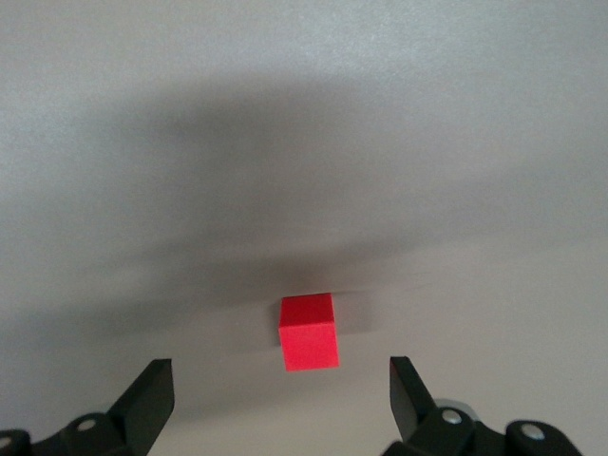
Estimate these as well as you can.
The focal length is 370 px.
Relative to my fingers, the red cube is on my right.
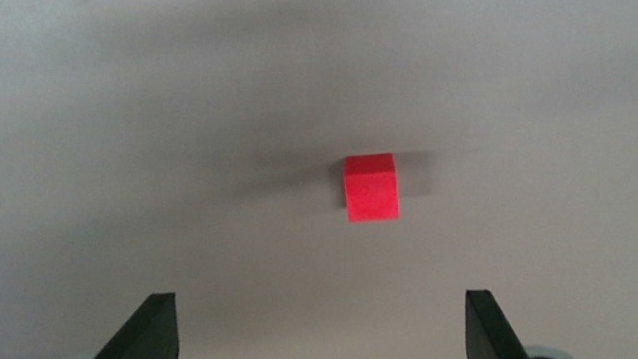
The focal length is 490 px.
Relative to my fingers, the red cube is on my right.
